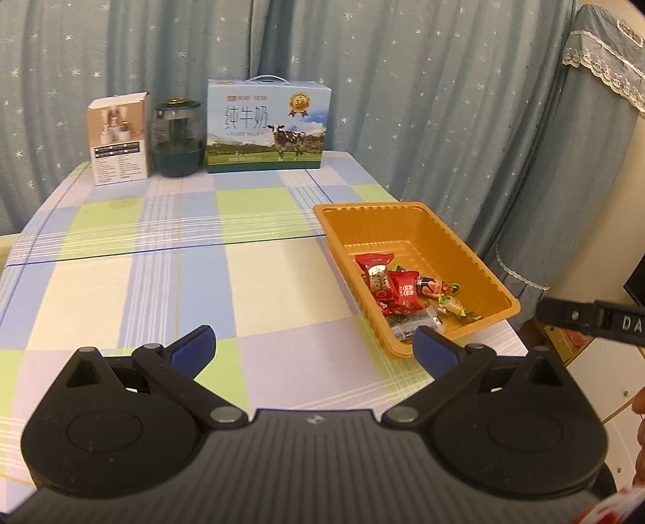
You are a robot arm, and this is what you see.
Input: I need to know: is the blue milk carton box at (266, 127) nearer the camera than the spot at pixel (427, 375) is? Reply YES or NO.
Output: NO.
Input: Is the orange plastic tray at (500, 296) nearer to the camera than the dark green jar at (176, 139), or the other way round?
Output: The orange plastic tray.
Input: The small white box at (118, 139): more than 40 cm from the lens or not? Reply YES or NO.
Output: YES.
